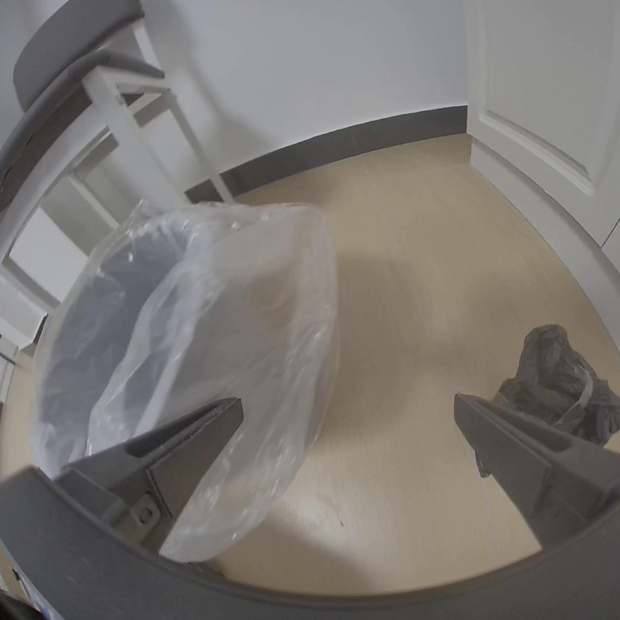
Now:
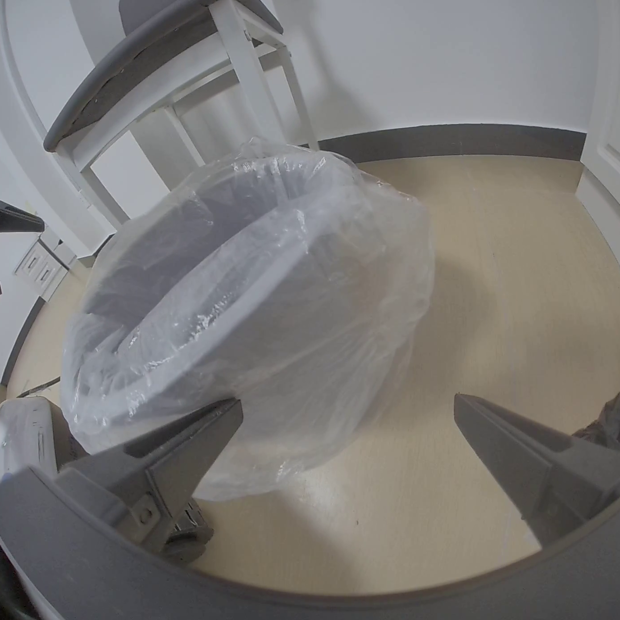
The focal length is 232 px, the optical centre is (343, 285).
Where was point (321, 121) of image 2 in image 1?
[219, 154]
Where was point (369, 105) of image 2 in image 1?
[261, 128]
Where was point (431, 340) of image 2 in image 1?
[357, 338]
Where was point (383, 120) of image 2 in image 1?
[277, 139]
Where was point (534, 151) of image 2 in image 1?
[426, 134]
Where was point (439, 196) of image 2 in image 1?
[342, 200]
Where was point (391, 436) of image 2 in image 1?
[344, 436]
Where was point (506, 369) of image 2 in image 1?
[432, 344]
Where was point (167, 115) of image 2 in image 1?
[71, 182]
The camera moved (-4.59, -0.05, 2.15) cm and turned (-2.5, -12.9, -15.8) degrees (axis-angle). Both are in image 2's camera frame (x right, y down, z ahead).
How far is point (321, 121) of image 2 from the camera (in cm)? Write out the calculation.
In image 1: (219, 154)
Lens distortion: too large to triangulate
Estimated depth ~ 60.4 cm
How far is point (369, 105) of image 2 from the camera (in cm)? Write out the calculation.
In image 1: (261, 128)
Lens distortion: too large to triangulate
Estimated depth ~ 54.1 cm
